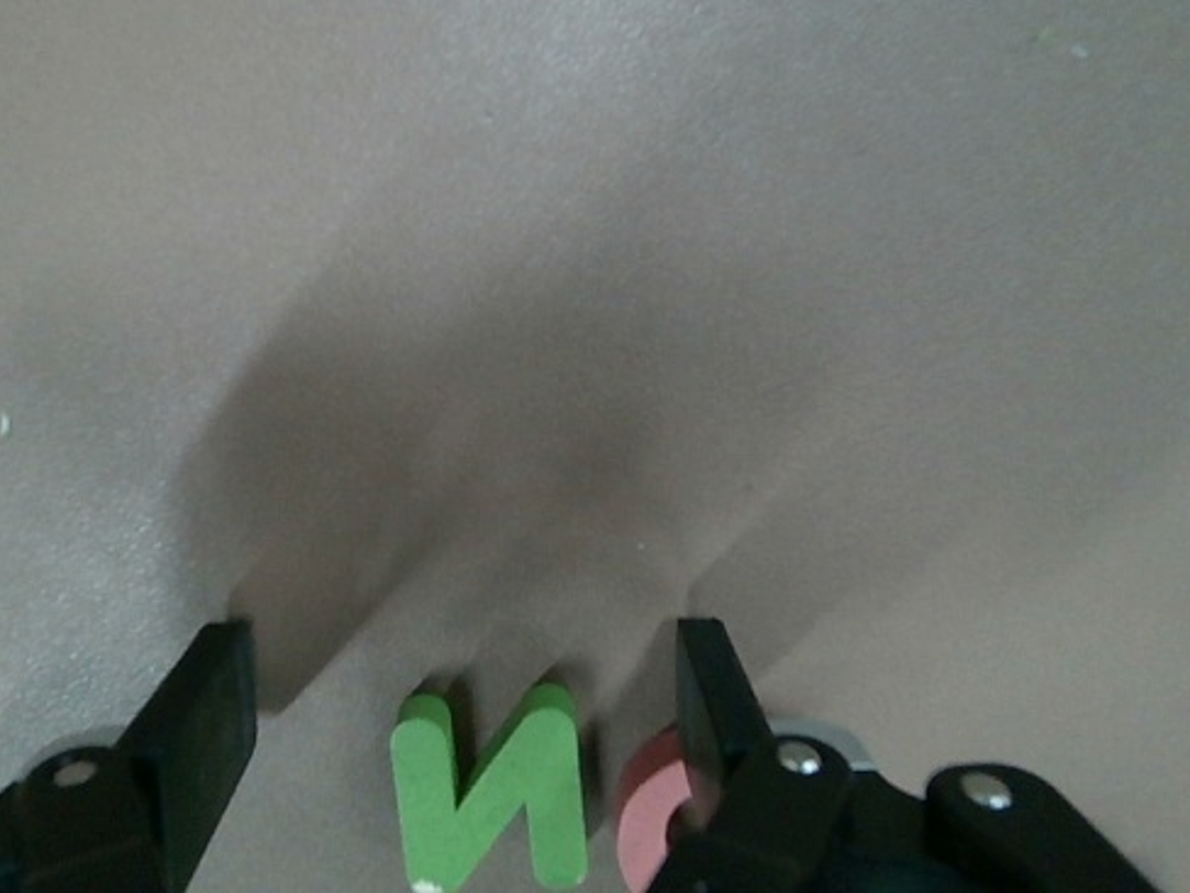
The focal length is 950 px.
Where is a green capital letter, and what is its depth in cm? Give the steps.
Position in the image: (527, 772)
Edges: (399, 797), (581, 783)
Size in the image = sqrt((581 - 399)**2 + (797 - 783)**2) = 183 px
Actual size ~ 3.0 cm
Distance = focal length * actual size / size in the image = 950 * 3.0 / 183 = 15.6 cm
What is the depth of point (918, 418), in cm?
15.0
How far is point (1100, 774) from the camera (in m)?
0.158
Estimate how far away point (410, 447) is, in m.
0.150
